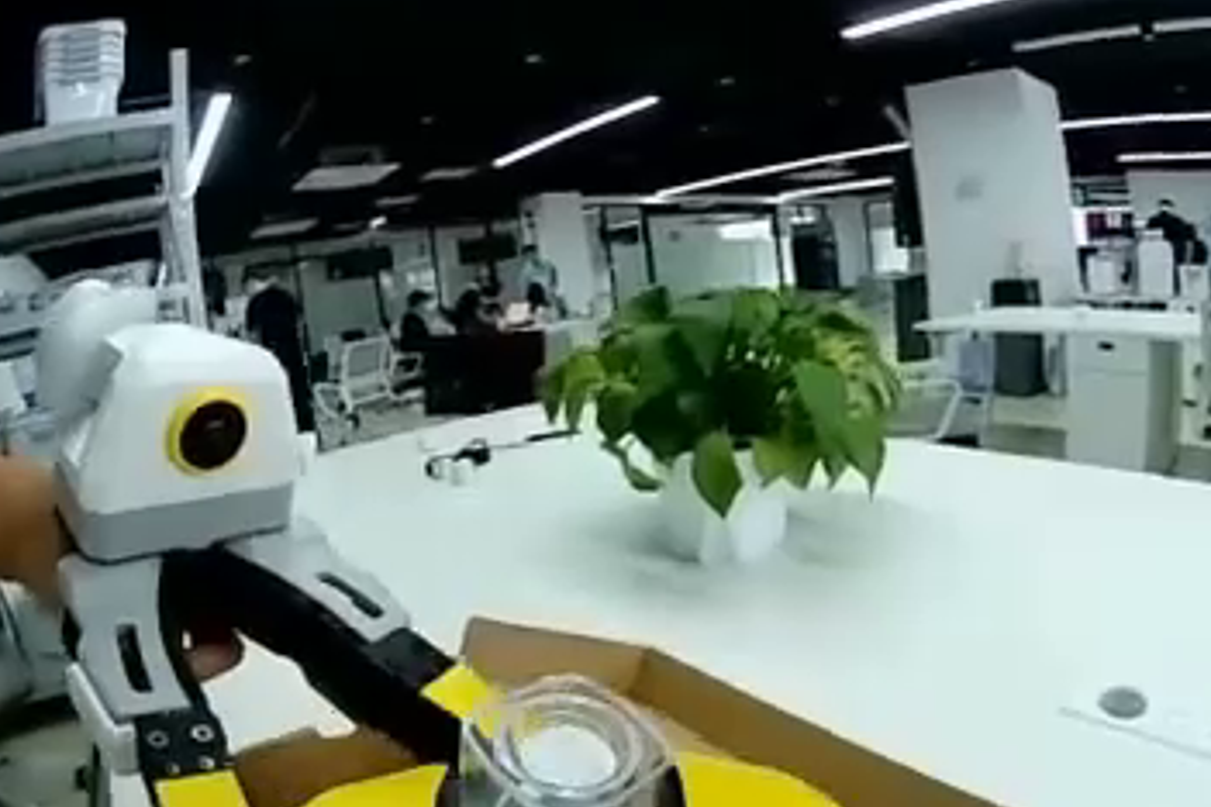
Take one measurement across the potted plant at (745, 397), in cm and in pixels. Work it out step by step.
Physical size ≈ 28.6 cm
Edge pixels: (637, 488), (849, 312)
Size in pixels = sqrt((849 - 637)^2 + (488 - 312)^2) = 276 px
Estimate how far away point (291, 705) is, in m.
0.56
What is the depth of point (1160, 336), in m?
2.14
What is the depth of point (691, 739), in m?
0.44
